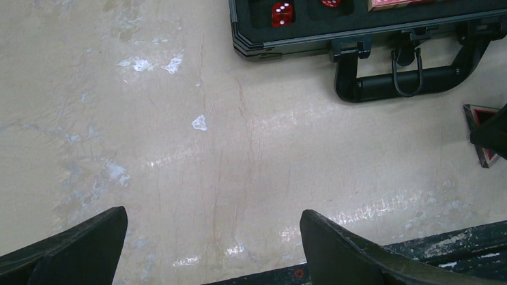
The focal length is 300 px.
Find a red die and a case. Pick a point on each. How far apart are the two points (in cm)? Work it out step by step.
Red die: pixel (282, 15), depth ≈ 26.9 cm
Case: pixel (339, 31), depth ≈ 26.2 cm
Difference in the image plane ≈ 5.3 cm
Depth difference = 26.9 - 26.2 = 0.7 cm
Distance = √(difference in the image plane² + depth difference²) = √(5.3² + 0.7²) = 5.3 cm
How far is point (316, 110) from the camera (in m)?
0.319
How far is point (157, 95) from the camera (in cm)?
32.5
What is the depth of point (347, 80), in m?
0.289
